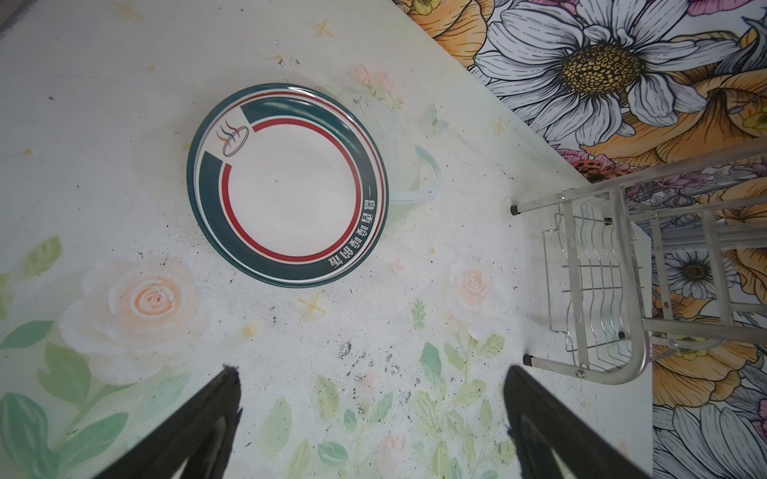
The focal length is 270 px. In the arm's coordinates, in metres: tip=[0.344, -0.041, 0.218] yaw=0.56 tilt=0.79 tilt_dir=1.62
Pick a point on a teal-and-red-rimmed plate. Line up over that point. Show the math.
Teal-and-red-rimmed plate: pixel (286, 173)
Where the gripper would land: (282, 324)
Gap right in the image: about -0.007 m
Gap up in the image: about 0.147 m
Image right, in the arm's axes = (cos(yaw), sin(yaw)) = (cos(0.56), sin(0.56)) = (0.847, 0.531)
Image up, in the arm's axes = (-sin(yaw), cos(yaw)) = (-0.531, 0.847)
Move = gap right * image right + gap up * image up = -0.007 * (0.847, 0.531) + 0.147 * (-0.531, 0.847) = (-0.084, 0.121) m
Target = tip + move = (0.344, -0.041) + (-0.084, 0.121) = (0.260, 0.080) m
Distance to move = sqrt((-0.084)^2 + 0.121^2) = 0.147 m
Lined up already (within 0.02 m)? 0.147 >= 0.02, so no
